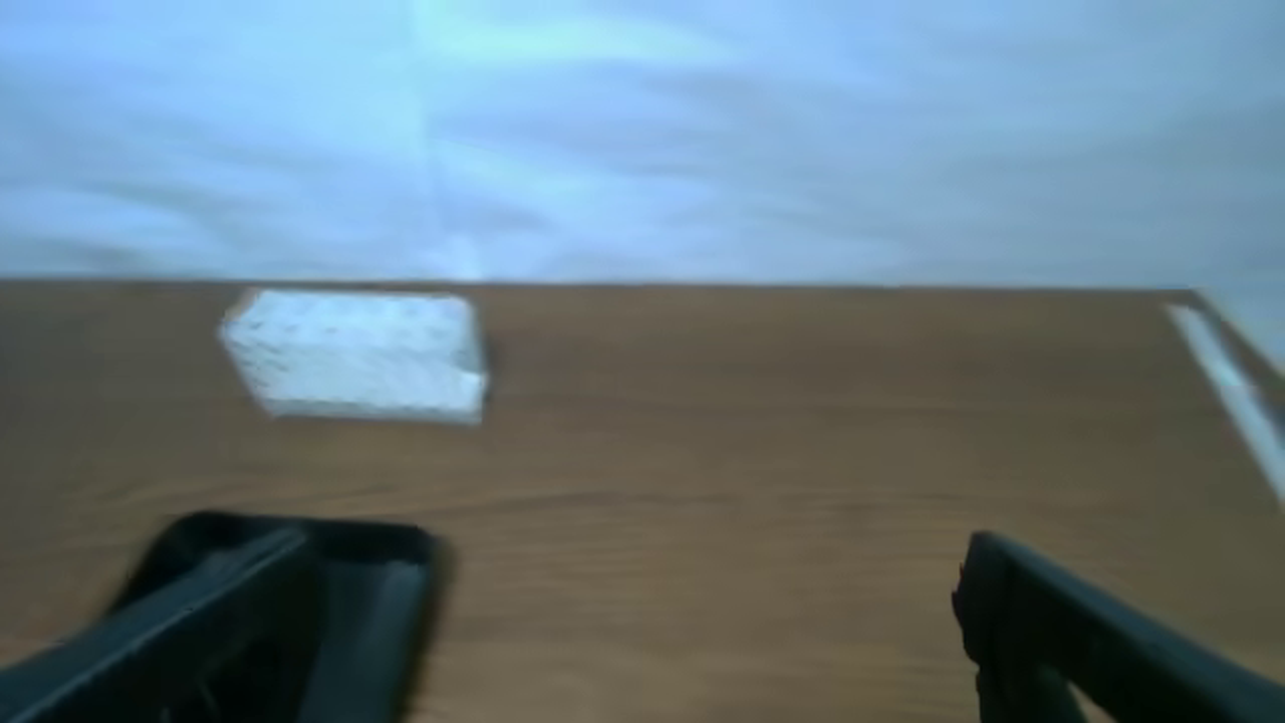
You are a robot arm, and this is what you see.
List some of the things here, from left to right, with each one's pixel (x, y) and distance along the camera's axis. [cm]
white box: [342, 354]; 50.3 cm
black plastic tray: [380, 581]; 43.6 cm

